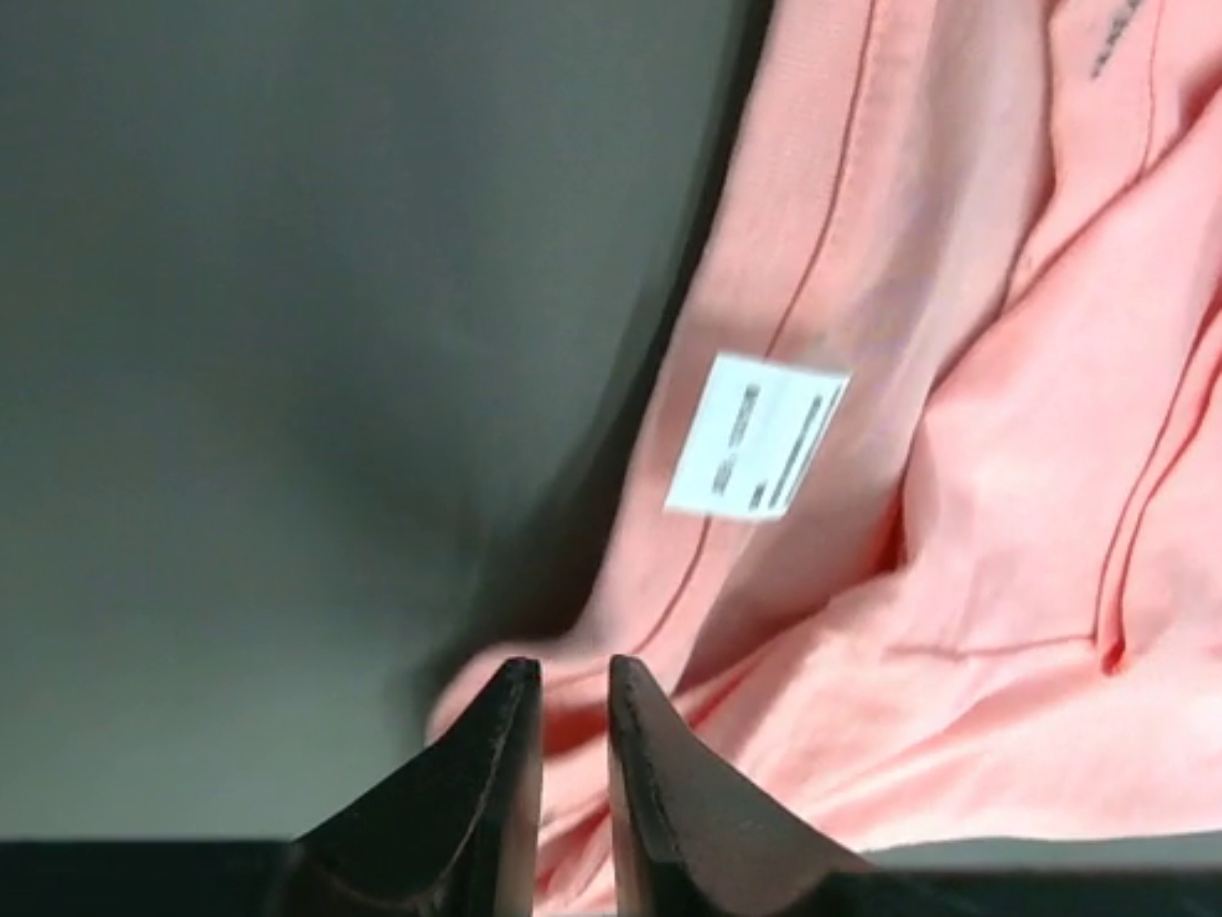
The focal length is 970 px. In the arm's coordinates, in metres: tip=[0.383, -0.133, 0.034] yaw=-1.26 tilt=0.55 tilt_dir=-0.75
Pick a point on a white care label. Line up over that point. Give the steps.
White care label: pixel (764, 412)
Where the gripper would land: (525, 622)
Gap right in the picture: about 0.034 m
Gap up in the picture: about 0.036 m
Picture right, in the arm's axes = (cos(yaw), sin(yaw)) = (cos(-1.26), sin(-1.26)) = (0.306, -0.952)
Picture up, in the arm's axes = (-sin(yaw), cos(yaw)) = (0.952, 0.306)
Move = gap right * picture right + gap up * picture up = 0.034 * (0.306, -0.952) + 0.036 * (0.952, 0.306) = (0.045, -0.021) m
Target = tip + move = (0.383, -0.133) + (0.045, -0.021) = (0.428, -0.154) m
Length of the move = sqrt(0.045^2 + (-0.021)^2) = 0.050 m
Lined up before the move (within 0.02 m)? 0.050 >= 0.02, so no
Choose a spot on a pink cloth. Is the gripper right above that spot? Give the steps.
Pink cloth: pixel (1034, 197)
Where the gripper would land: (525, 622)
Gap right in the picture: about 0.093 m
Gap up in the picture: about 0.057 m
Picture right, in the arm's axes = (cos(yaw), sin(yaw)) = (cos(-1.26), sin(-1.26)) = (0.306, -0.952)
Picture up, in the arm's axes = (-sin(yaw), cos(yaw)) = (0.952, 0.306)
Move = gap right * picture right + gap up * picture up = 0.093 * (0.306, -0.952) + 0.057 * (0.952, 0.306) = (0.083, -0.071) m
Target = tip + move = (0.383, -0.133) + (0.083, -0.071) = (0.466, -0.204) m
Length of the move = sqrt(0.083^2 + (-0.071)^2) = 0.109 m
Lined up (within 0.02 m)? 0.109 >= 0.02, so no
